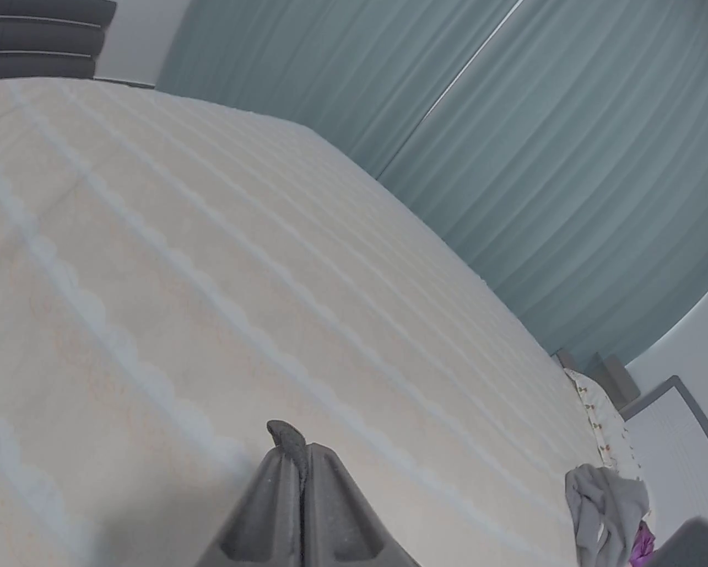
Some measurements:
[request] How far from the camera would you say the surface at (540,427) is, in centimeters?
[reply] 45.4
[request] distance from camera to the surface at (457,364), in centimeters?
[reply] 37.4
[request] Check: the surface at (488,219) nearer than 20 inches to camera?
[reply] no
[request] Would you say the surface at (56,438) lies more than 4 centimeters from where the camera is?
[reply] yes
